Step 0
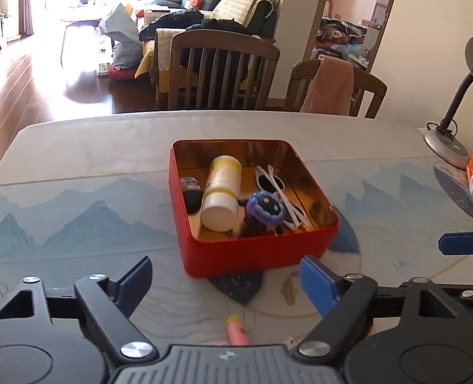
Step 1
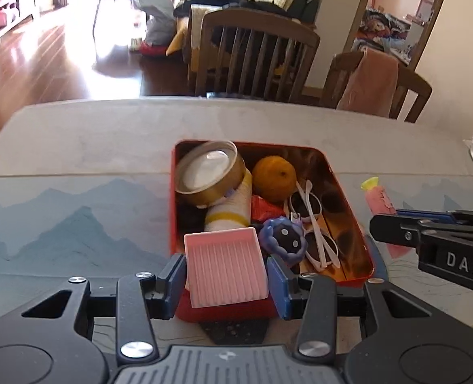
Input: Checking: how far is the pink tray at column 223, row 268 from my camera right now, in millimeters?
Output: The pink tray at column 223, row 268 sits about 151 mm away.
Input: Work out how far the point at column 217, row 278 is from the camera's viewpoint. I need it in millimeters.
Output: Depth: 148 mm.
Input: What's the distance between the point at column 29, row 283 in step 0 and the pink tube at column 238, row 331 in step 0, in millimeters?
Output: Around 223 mm.
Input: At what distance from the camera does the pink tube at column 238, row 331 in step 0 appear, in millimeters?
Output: The camera is 267 mm from the pink tube at column 238, row 331 in step 0.
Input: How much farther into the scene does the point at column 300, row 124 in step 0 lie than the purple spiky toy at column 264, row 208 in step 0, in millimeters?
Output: Around 292 mm deeper.
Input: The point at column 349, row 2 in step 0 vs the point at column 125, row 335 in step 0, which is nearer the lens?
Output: The closer one is the point at column 125, row 335 in step 0.
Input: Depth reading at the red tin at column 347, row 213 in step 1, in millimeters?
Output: The red tin at column 347, row 213 in step 1 sits about 299 mm away.
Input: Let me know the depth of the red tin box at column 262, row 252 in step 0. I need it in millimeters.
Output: 318 mm, roughly.
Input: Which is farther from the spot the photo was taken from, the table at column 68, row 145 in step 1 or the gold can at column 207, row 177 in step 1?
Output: The table, by depth.
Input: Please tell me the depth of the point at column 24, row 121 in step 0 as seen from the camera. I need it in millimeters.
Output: It's about 1746 mm away.
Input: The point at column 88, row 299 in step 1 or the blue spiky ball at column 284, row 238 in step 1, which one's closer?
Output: That would be the point at column 88, row 299 in step 1.
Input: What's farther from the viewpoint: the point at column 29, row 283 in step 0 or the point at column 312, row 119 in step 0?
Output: The point at column 312, row 119 in step 0, it's more distant.
